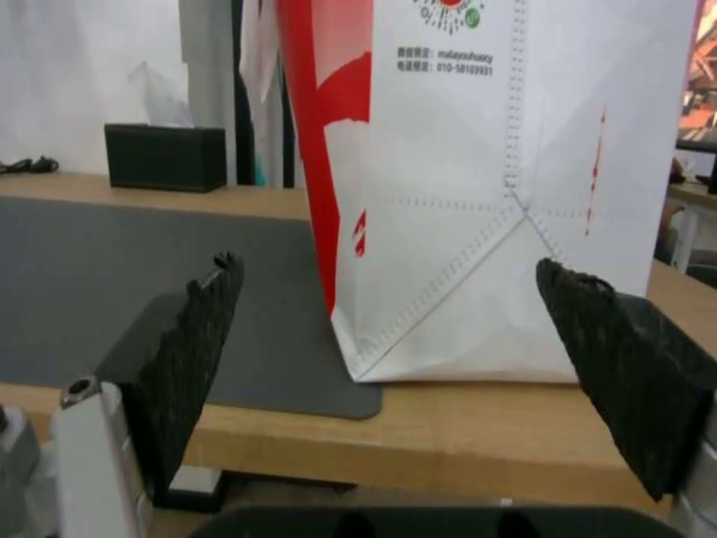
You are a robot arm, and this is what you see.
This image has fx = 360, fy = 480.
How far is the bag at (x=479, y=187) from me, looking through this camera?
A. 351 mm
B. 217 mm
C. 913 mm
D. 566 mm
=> B
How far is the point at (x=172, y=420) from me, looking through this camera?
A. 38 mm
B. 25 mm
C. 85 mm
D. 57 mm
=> C
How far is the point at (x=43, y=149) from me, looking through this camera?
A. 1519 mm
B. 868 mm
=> B
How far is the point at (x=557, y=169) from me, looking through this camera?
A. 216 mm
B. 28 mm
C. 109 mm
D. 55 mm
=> A
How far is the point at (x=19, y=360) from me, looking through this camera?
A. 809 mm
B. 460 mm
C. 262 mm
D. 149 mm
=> C
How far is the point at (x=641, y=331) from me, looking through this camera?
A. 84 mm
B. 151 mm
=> A
